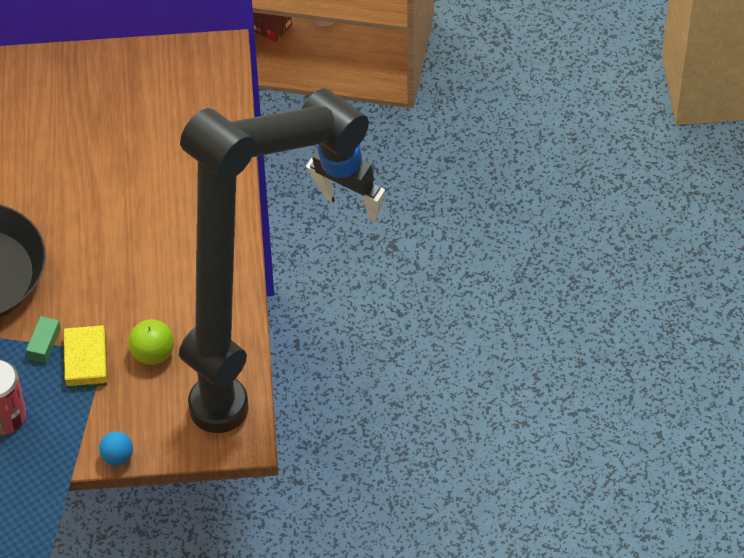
Camera-to-sponge @ <85, 357> range? I need it in m. Roughly is fine. ~3.9 meters
Tell me the distance from the viewpoint to the ball @ <115, 448>. I need it in m. Roughly is fine. ~3.8 meters
Please report the distance between the lens and the spot at pixel <676, 190>. I need it in m. Roughly is fine. ~5.2 meters
Along the viewing direction, how far away is the block @ <43, 339>? I need it in m. Roughly is fine. ~3.9 meters
Please determine how far apart the spot at pixel <662, 78> and the ball @ <115, 448> are. I need it in m. Roughly is fine. ~2.0 meters
how far between the spot at pixel <585, 6> and the sponge @ <85, 357>
I need it in m. Roughly is fine. ~2.0 meters
From the camera, how far is the spot at pixel <585, 6>? I need it in m. Roughly is fine. ~5.5 meters
Which object, the spot at pixel <107, 446> or the spot at pixel <583, 500>, has more distance to the camera? The spot at pixel <583, 500>
